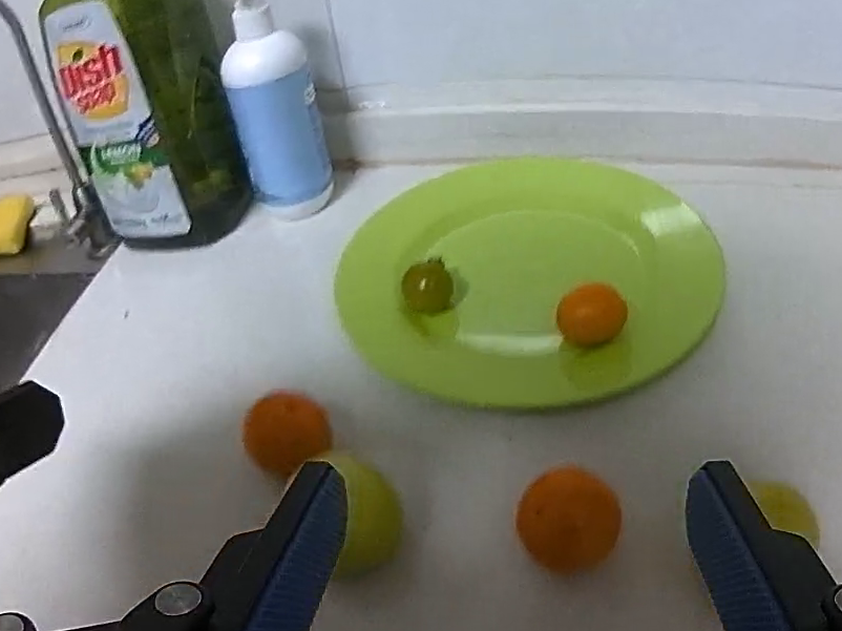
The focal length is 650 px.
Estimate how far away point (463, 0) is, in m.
0.425
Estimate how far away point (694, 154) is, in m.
0.471
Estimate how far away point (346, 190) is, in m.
0.476
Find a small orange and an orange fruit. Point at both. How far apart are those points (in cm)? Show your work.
Small orange: pixel (288, 428), depth ~ 26.5 cm
Orange fruit: pixel (568, 524), depth ~ 22.4 cm
Difference in the image plane ~ 12.0 cm
Depth difference = 26.5 - 22.4 = 4.1 cm
Distance = sqrt(difference in the image plane**2 + depth difference**2) = sqrt(12.0**2 + 4.1**2) = 12.7 cm
